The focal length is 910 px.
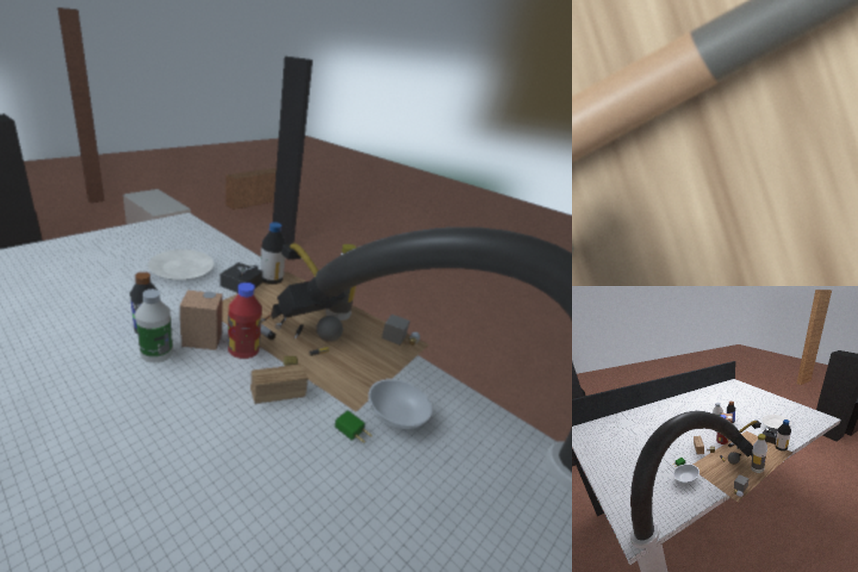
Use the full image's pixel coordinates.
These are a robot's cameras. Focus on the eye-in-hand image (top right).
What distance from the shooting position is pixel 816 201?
0.141 meters

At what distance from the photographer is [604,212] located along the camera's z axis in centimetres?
14.6

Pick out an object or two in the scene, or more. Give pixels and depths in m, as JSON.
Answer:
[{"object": "pen", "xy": [741, 37], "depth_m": 0.133}]

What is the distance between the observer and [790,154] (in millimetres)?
141

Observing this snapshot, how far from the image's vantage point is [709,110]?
143 mm

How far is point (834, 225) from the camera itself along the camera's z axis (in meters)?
0.141

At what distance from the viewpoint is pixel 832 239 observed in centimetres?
14.1
